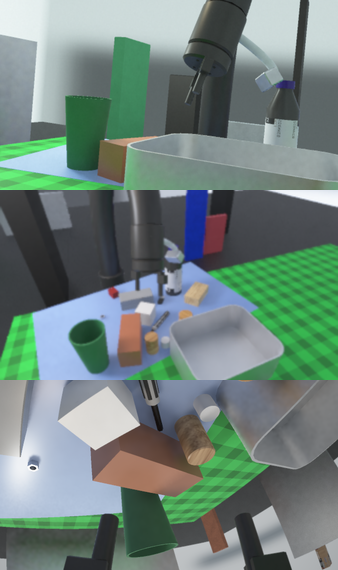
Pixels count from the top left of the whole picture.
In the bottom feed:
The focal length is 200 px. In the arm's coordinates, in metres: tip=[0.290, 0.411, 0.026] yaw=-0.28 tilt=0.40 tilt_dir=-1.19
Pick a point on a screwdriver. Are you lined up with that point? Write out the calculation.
Screwdriver: pixel (148, 382)
Spot straight below the gripper: (139, 396)
Offset right in the picture ≈ 0.006 m
Offset up in the picture ≈ 0.023 m
Picture right, in the arm's axes = (cos(yaw), sin(yaw)) = (cos(-0.28), sin(-0.28)) = (0.961, -0.276)
Picture up, in the arm's axes = (-sin(yaw), cos(yaw)) = (0.276, 0.961)
Move = offset right × picture right + offset up × picture up = 0.006 × (0.961, -0.276) + 0.023 × (0.276, 0.961) = (0.012, 0.020) m
New position = tip + move = (0.290, 0.411) + (0.012, 0.020) = (0.302, 0.431) m
Length of the move = √(0.012² + 0.020²) = 0.023 m
Lined up (within 0.02 m)? 0.023 ≥ 0.02, so no
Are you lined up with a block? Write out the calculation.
Block: pixel (144, 463)
Spot straight below the gripper: (139, 396)
Offset right in the picture ≈ -0.007 m (measured in the arm's xy plane; from this camera angle, the point appears right of the landing spot)
Offset up in the picture ≈ -0.035 m
Picture right, in the arm's axes = (cos(yaw), sin(yaw)) = (cos(-0.28), sin(-0.28)) = (0.961, -0.276)
Picture up, in the arm's axes = (-sin(yaw), cos(yaw)) = (0.276, 0.961)
Move = offset right × picture right + offset up × picture up = -0.007 × (0.961, -0.276) + (-0.035) × (0.276, 0.961) = (-0.016, -0.032) m
New position = tip + move = (0.290, 0.411) + (-0.016, -0.032) = (0.274, 0.379) m
Length of the move = √((-0.016)² + (-0.032)²) = 0.036 m
Lined up (within 0.02 m)? 0.036 ≥ 0.02, so no
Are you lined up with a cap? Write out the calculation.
Cap: pixel (206, 408)
Spot straight below the gripper: (139, 396)
Offset right in the picture ≈ 0.059 m
Offset up in the picture ≈ -0.009 m
Picture right, in the arm's axes = (cos(yaw), sin(yaw)) = (cos(-0.28), sin(-0.28)) = (0.961, -0.276)
Picture up, in the arm's axes = (-sin(yaw), cos(yaw)) = (0.276, 0.961)
Move = offset right × picture right + offset up × picture up = 0.059 × (0.961, -0.276) + (-0.009) × (0.276, 0.961) = (0.054, -0.025) m
New position = tip + move = (0.290, 0.411) + (0.054, -0.025) = (0.344, 0.386) m
Length of the move = √(0.054² + (-0.025)²) = 0.060 m
Lined up (within 0.02 m)? 0.060 ≥ 0.02, so no
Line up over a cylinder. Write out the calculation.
Cylinder: pixel (194, 440)
Spot straight below the gripper: (139, 396)
Offset right in the picture ≈ 0.044 m
Offset up in the picture ≈ -0.034 m
Picture right, in the arm's axes = (cos(yaw), sin(yaw)) = (cos(-0.28), sin(-0.28)) = (0.961, -0.276)
Picture up, in the arm's axes = (-sin(yaw), cos(yaw)) = (0.276, 0.961)
Move = offset right × picture right + offset up × picture up = 0.044 × (0.961, -0.276) + (-0.034) × (0.276, 0.961) = (0.033, -0.045) m
New position = tip + move = (0.290, 0.411) + (0.033, -0.045) = (0.323, 0.366) m
Length of the move = √(0.033² + (-0.045)²) = 0.056 m
Lined up before the move (within 0.02 m)? 0.056 ≥ 0.02, so no
